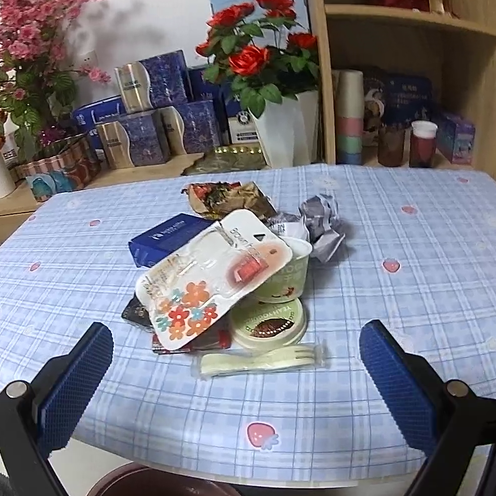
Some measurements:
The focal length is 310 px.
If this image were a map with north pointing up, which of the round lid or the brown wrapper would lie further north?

the brown wrapper

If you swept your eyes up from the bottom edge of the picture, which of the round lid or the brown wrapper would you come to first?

the round lid

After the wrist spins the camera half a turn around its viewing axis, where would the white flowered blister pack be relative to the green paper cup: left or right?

right

